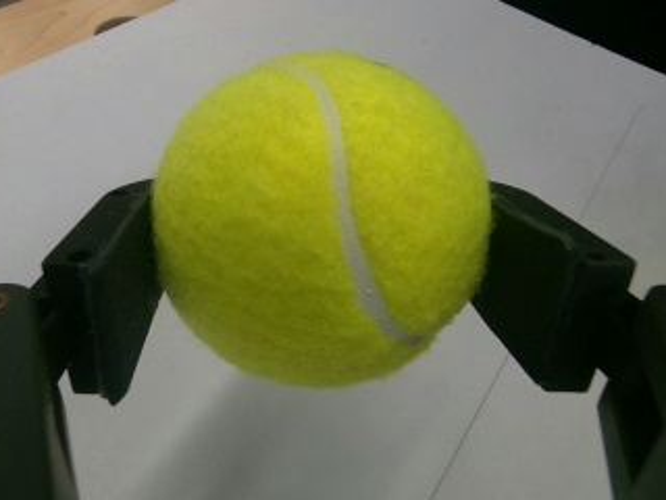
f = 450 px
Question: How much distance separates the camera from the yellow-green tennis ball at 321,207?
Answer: 5.8 centimeters

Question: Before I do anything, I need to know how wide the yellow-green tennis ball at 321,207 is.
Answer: 5.1 centimeters

